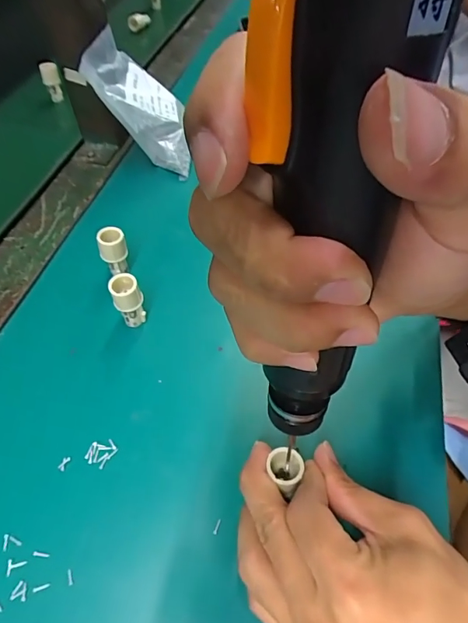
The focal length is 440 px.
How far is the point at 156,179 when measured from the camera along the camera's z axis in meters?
0.44

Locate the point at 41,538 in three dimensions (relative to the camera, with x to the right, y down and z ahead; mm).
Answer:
(-102, 121, 235)

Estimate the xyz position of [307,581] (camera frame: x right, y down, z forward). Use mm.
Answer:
(29, 108, 177)

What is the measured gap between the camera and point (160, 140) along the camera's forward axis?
419 millimetres

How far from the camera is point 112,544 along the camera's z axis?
0.23m

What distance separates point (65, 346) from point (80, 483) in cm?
10.0

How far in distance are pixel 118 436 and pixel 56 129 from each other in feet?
1.39

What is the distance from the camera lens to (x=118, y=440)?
26.8 cm

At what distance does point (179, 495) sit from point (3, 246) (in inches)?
10.07

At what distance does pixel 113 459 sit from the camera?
26.2cm

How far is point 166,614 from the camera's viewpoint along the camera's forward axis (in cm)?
21.8

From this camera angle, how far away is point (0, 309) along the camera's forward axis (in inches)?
12.94

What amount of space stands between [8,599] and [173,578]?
8.1cm

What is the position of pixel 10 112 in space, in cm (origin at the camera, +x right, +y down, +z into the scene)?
(-25.6, -22.8, 50.8)

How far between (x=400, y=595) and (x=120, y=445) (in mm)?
168

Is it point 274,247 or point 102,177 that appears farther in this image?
point 102,177

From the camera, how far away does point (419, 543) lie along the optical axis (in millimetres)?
182

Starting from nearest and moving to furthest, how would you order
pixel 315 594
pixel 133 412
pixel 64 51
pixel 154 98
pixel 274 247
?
pixel 274 247 < pixel 315 594 < pixel 133 412 < pixel 64 51 < pixel 154 98

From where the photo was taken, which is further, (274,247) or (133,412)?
(133,412)

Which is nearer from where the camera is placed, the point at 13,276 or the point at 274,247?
the point at 274,247

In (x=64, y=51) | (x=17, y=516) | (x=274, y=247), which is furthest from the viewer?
(x=64, y=51)

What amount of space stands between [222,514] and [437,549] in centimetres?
11.4

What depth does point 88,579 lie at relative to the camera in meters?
0.22
